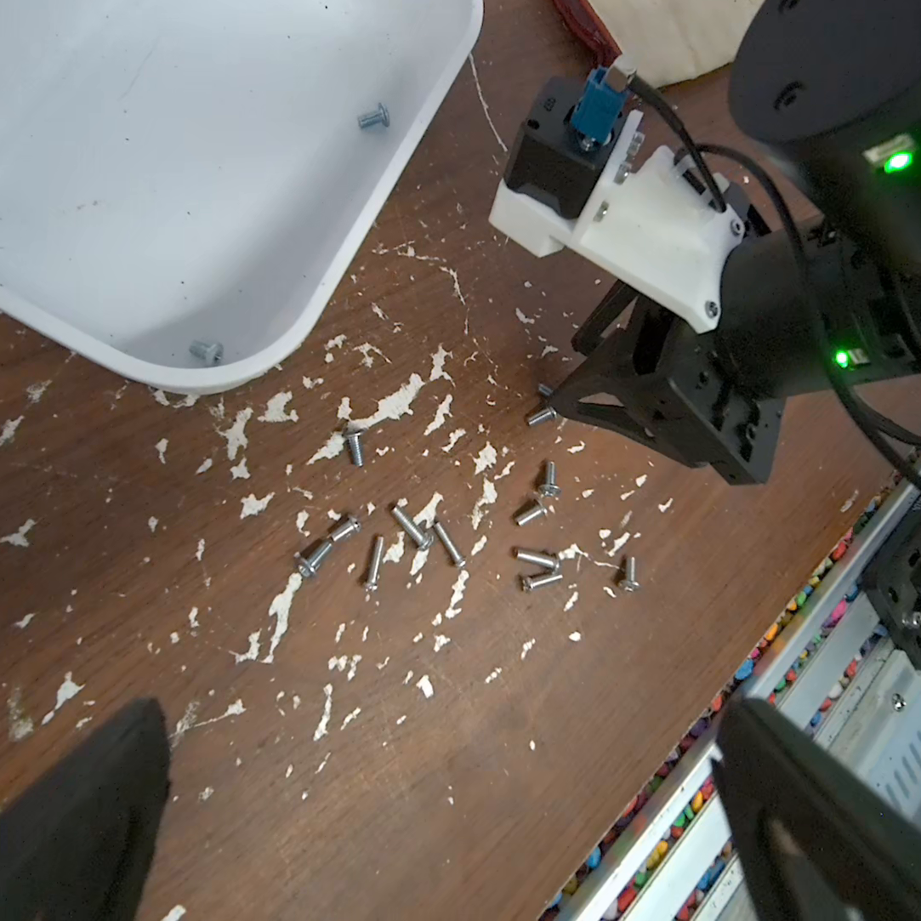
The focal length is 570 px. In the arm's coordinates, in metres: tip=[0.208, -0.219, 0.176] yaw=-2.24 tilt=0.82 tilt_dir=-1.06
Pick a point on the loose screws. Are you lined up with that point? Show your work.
Loose screws: at (427, 531)
Where the gripper would land if it went straight down: (292, 635)
Error right in the picture ≈ 0.060 m
Error up in the picture ≈ 0.041 m
Picture right, in the arm's axes = (cos(yaw), sin(yaw)) = (cos(-2.24), sin(-2.24)) = (-0.620, -0.784)
Picture up, in the arm's axes = (-sin(yaw), cos(yaw)) = (0.784, -0.620)
Move = error right * picture right + error up * picture up = 0.060 * (-0.620, -0.784) + 0.041 * (0.784, -0.620) = (-0.005, -0.072) m
Target = tip + move = (0.208, -0.219) + (-0.005, -0.072) = (0.203, -0.291) m
Distance to move = sqrt((-0.005)^2 + (-0.072)^2) = 0.072 m
Lined up (within 0.02 m)? 0.072 >= 0.02, so no
